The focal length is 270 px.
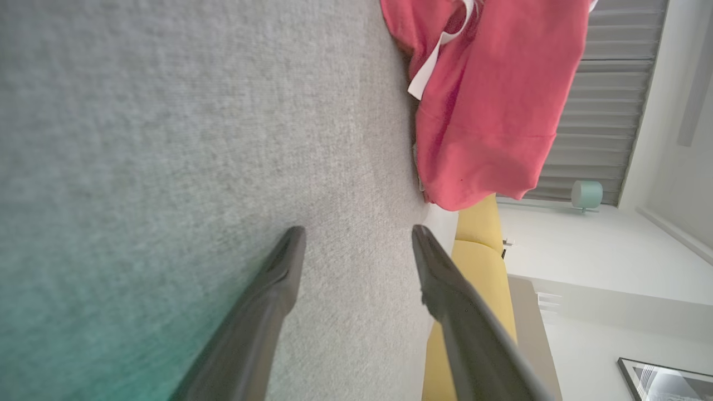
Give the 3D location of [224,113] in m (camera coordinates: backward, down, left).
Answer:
(-0.078, -0.029, 0.039)

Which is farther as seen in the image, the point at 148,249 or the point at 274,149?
the point at 274,149

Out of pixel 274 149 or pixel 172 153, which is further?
pixel 274 149

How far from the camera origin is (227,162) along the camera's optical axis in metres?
0.081

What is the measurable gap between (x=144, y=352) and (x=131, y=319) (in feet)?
0.033

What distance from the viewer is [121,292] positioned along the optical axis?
0.201ft

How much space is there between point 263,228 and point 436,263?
0.198ft

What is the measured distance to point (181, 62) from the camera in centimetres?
6.6

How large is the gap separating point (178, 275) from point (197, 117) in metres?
0.043

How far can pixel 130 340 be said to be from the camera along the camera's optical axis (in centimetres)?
6.4

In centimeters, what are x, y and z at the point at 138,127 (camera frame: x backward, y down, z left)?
(-6.0, -1.9, 5.0)

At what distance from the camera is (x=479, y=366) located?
2.39 inches

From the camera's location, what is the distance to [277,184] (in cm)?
10.0

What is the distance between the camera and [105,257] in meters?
0.058

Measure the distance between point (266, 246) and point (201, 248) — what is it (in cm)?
2.4

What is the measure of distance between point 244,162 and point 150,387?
67 mm

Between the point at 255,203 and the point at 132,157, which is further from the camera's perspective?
the point at 255,203

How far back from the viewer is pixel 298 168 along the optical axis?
0.361 ft

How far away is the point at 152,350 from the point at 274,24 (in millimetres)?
104

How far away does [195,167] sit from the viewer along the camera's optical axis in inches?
2.87

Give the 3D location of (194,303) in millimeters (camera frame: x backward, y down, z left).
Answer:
(-77, 26, 47)
